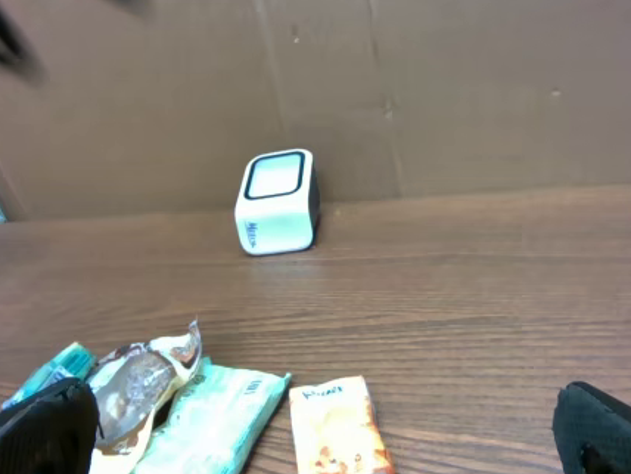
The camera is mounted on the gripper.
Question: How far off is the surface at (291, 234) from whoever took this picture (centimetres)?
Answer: 55.2 centimetres.

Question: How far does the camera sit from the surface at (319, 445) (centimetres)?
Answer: Roughly 27.8 centimetres from the viewpoint.

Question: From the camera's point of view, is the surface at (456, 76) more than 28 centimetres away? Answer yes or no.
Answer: yes

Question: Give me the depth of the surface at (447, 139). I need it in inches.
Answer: Close to 22.9 inches.

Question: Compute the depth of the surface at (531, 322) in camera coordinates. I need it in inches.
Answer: Estimated at 14.4 inches.

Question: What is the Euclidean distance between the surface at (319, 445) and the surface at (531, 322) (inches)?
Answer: That's roughly 7.7 inches.

